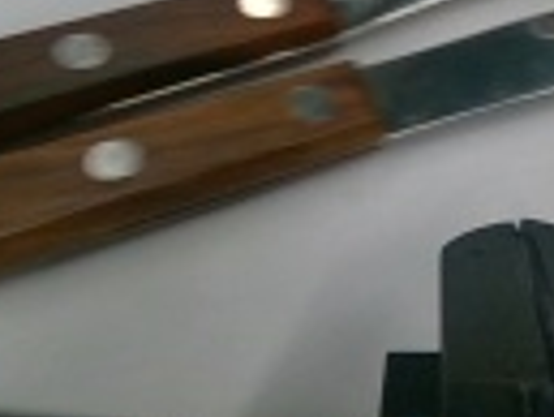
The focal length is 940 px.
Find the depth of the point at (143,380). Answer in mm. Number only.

130

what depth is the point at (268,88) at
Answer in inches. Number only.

5.4

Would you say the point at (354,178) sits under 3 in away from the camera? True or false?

false

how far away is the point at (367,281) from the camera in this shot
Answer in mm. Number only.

135

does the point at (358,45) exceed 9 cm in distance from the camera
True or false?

true

